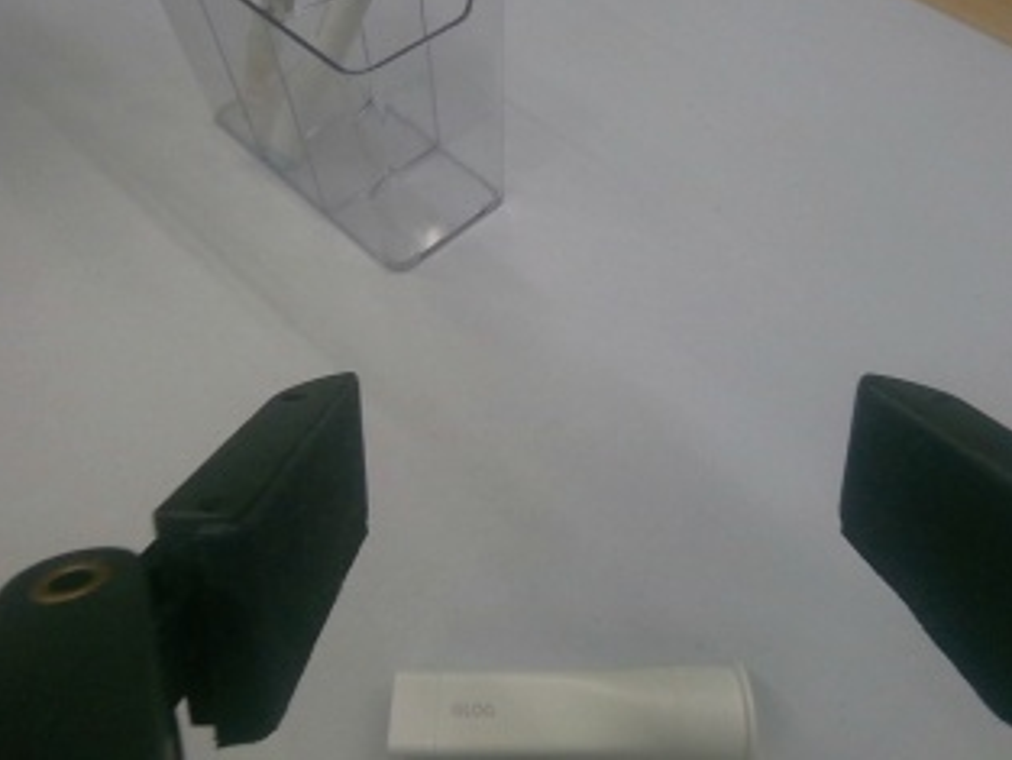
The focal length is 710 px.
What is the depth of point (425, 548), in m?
0.21
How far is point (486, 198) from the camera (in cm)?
27.9
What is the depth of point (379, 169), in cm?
22.2
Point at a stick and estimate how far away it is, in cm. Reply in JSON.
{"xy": [573, 713], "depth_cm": 16.8}
